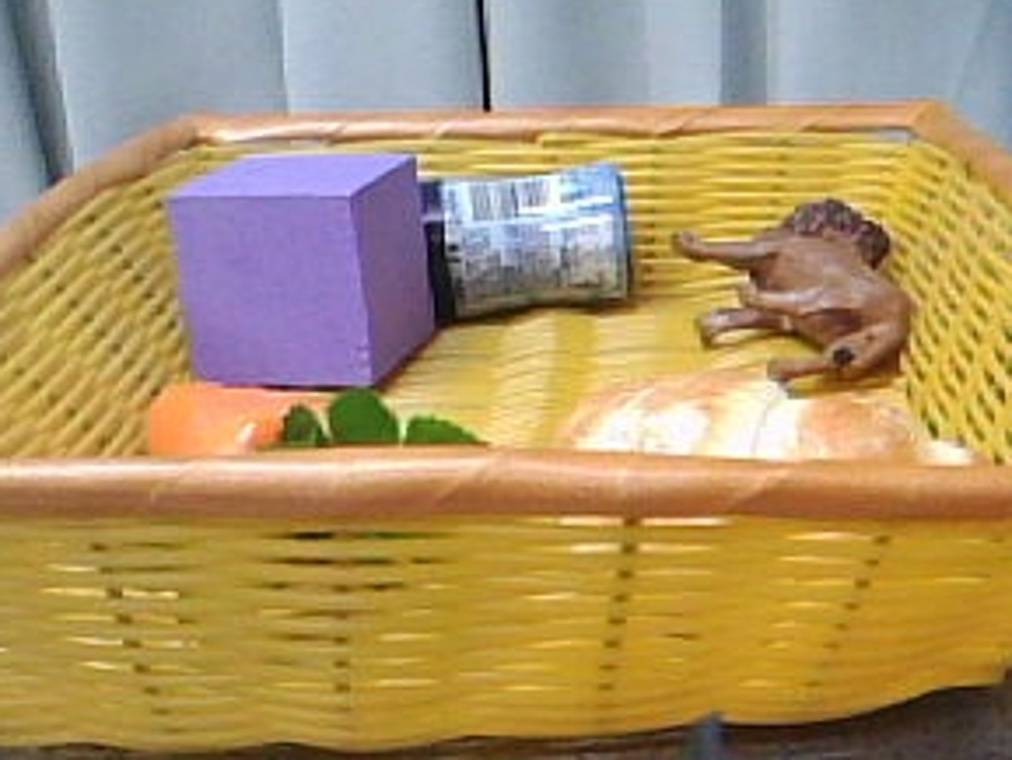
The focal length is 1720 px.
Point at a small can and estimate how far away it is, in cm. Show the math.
Location: (534, 232)
Endpoints: (432, 252), (630, 229)
Apparent size = √((630 - 432)² + (252 - 229)²) = 199 px
Physical size ≈ 6.7 cm
Depth = focal length × physical size / apparent size = 1720 × 6.7 / 199 = 57.9 cm
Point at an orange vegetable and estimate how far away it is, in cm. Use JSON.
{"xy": [239, 418], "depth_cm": 37.6}
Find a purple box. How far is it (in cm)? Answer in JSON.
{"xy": [295, 260], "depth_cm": 51.1}
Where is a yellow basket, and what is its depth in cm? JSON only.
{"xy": [411, 590], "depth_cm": 27.9}
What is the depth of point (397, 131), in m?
0.623
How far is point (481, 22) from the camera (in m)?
0.757
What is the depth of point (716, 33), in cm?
74.0
